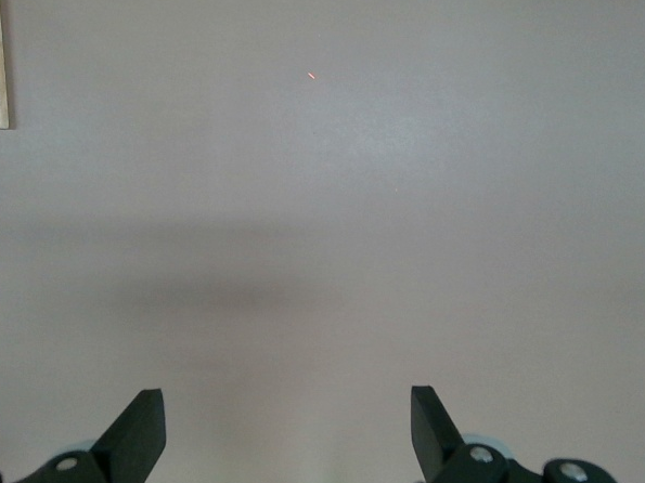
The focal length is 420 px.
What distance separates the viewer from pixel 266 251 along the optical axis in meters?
0.608

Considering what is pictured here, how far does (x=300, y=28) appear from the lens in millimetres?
557

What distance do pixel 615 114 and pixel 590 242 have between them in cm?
18.2

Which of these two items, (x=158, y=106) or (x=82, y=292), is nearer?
(x=158, y=106)

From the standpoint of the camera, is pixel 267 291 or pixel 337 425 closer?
pixel 267 291

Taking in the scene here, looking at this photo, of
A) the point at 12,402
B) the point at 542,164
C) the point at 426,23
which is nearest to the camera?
the point at 426,23

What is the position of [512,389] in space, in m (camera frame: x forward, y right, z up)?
(0.656, 0.296, -0.231)

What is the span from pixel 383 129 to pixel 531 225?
25.9 cm

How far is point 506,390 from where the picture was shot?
2.154ft

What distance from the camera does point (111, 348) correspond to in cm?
62.7

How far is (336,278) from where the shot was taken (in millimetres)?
618

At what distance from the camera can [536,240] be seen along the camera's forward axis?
24.25 inches

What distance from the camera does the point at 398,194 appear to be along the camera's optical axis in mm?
599

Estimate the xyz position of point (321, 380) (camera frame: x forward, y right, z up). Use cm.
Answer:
(64.6, -0.2, -21.5)

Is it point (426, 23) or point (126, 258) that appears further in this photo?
point (126, 258)

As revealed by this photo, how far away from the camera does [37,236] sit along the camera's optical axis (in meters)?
0.594

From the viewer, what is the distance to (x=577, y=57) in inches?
22.54

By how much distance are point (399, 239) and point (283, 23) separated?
1.104 ft

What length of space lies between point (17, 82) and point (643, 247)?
0.919m

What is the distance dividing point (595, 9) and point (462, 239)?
0.353 m

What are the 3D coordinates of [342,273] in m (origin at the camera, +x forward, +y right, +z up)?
(0.617, 0.028, -0.047)

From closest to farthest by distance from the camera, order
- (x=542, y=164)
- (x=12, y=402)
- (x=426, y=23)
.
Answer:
(x=426, y=23), (x=542, y=164), (x=12, y=402)

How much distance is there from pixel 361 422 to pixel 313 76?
0.524m
